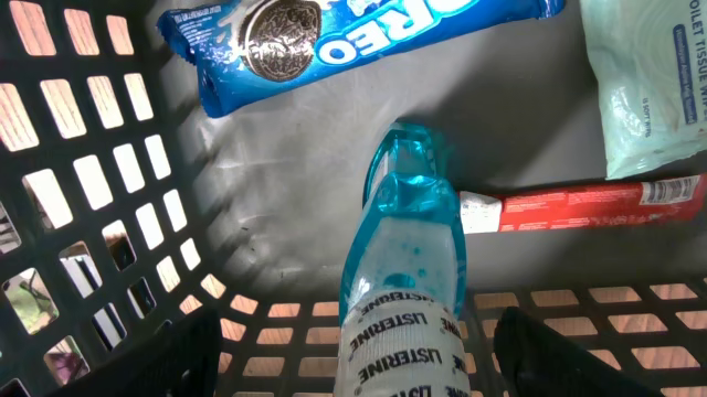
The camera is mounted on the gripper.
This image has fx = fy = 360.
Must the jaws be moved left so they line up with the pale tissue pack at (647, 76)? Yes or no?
no
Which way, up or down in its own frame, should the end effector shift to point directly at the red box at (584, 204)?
down
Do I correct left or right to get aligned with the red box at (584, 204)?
right
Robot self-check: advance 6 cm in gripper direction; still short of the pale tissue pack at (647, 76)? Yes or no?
yes
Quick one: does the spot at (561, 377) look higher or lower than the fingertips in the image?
lower
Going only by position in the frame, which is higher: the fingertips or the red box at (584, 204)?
the red box at (584, 204)
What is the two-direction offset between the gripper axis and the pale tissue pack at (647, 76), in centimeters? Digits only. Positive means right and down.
[14.6, -4.9]
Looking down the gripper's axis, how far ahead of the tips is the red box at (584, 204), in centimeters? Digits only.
12.4
